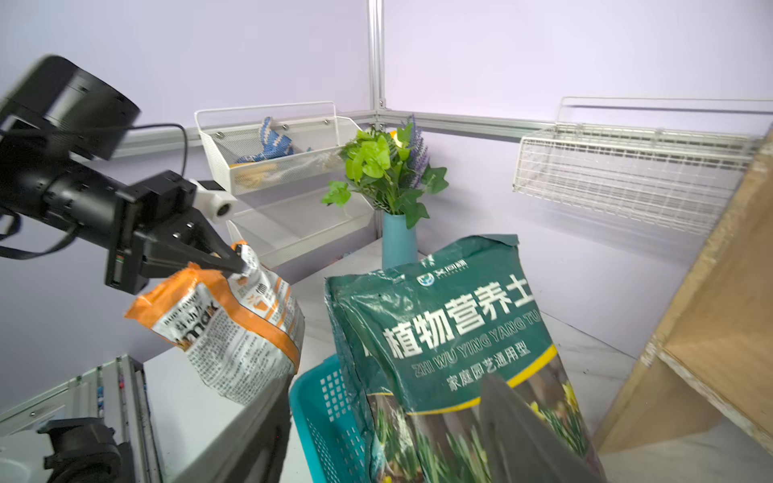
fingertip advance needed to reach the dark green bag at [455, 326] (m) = 0.145
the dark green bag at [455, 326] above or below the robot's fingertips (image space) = above
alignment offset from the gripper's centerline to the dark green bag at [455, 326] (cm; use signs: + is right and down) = (7.3, 11.0)
